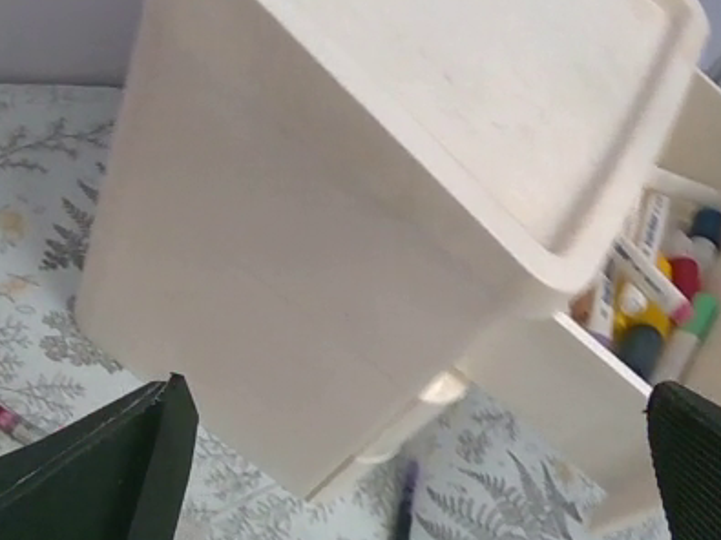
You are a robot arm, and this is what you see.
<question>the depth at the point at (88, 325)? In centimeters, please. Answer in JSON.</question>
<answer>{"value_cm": 45.5}</answer>
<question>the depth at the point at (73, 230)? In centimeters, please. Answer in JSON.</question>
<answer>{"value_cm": 49.6}</answer>
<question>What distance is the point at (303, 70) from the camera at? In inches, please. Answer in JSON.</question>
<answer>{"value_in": 10.4}</answer>
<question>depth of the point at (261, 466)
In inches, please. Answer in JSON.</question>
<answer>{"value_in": 18.0}</answer>
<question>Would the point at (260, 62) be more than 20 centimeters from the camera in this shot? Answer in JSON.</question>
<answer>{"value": true}</answer>
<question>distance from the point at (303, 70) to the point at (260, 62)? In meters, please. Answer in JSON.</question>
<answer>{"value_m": 0.017}</answer>
